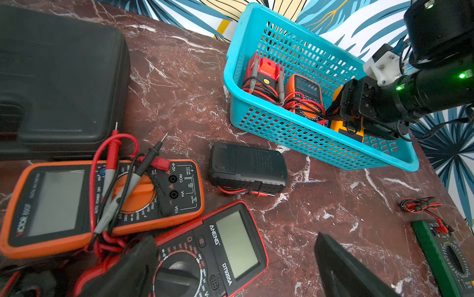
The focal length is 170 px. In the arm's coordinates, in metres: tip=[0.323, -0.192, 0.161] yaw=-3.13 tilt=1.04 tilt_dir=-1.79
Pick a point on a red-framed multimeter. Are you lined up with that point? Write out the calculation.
Red-framed multimeter: at (213, 257)
Where the gripper would land if lowered straight down: (200, 246)
Gap right in the image ≈ 0.017 m
Gap up in the image ≈ -0.009 m
Image right, in the arm's axes = (cos(yaw), sin(yaw)) = (cos(-3.13), sin(-3.13)) = (-1.000, -0.012)
Image up, in the arm's axes = (-sin(yaw), cos(yaw)) = (0.012, -1.000)
Move = gap right × image right + gap up × image up = 0.017 × (-1.000, -0.012) + (-0.009) × (0.012, -1.000) = (-0.017, 0.009) m
Target = tip + move = (0.323, -0.192) + (-0.017, 0.009) = (0.306, -0.183) m
Length of the move = √((-0.017)² + 0.009²) = 0.019 m
Lined up (within 0.02 m)? 0.019 < 0.02, so yes
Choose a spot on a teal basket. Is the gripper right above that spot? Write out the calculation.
Teal basket: at (267, 34)
Where the gripper would land if lowered straight down: (200, 246)
Gap right in the image ≈ 0.100 m
Gap up in the image ≈ 0.387 m
Image right, in the arm's axes = (cos(yaw), sin(yaw)) = (cos(-3.13), sin(-3.13)) = (-1.000, -0.012)
Image up, in the arm's axes = (-sin(yaw), cos(yaw)) = (0.012, -1.000)
Move = gap right × image right + gap up × image up = 0.100 × (-1.000, -0.012) + 0.387 × (0.012, -1.000) = (-0.095, -0.388) m
Target = tip + move = (0.323, -0.192) + (-0.095, -0.388) = (0.228, -0.580) m
Length of the move = √((-0.095)² + (-0.388)²) = 0.399 m
Lined up (within 0.02 m)? 0.399 ≥ 0.02, so no
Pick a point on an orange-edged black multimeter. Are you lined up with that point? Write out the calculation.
Orange-edged black multimeter: at (47, 226)
Where the gripper would land if lowered straight down: (200, 246)
Gap right in the image ≈ -0.138 m
Gap up in the image ≈ 0.015 m
Image right, in the arm's axes = (cos(yaw), sin(yaw)) = (cos(-3.13), sin(-3.13)) = (-1.000, -0.012)
Image up, in the arm's axes = (-sin(yaw), cos(yaw)) = (0.012, -1.000)
Move = gap right × image right + gap up × image up = -0.138 × (-1.000, -0.012) + 0.015 × (0.012, -1.000) = (0.138, -0.013) m
Target = tip + move = (0.323, -0.192) + (0.138, -0.013) = (0.461, -0.205) m
Length of the move = √(0.138² + (-0.013)²) = 0.139 m
Lined up (within 0.02 m)? 0.139 ≥ 0.02, so no
